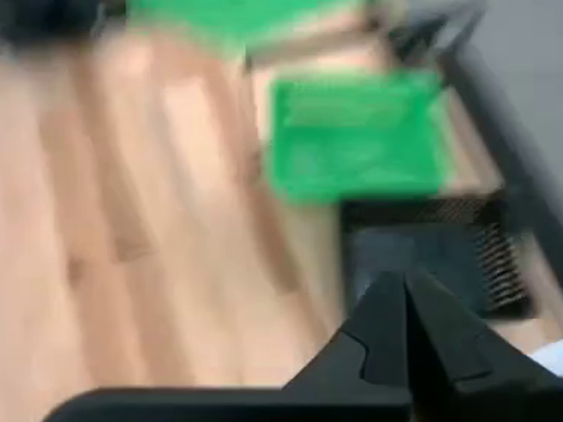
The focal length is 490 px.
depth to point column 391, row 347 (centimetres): 6.7
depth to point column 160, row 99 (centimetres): 56.2
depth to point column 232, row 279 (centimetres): 48.4
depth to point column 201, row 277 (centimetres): 48.5
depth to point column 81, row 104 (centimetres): 55.8
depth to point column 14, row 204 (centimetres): 51.2
